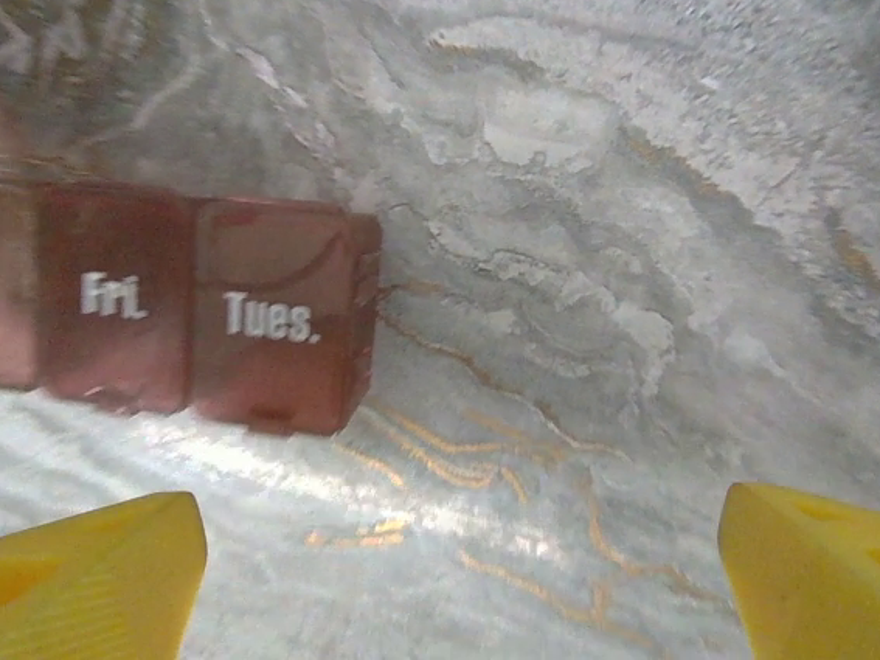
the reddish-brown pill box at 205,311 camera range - 10 centimetres
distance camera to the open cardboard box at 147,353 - not in view
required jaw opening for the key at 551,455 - not in view
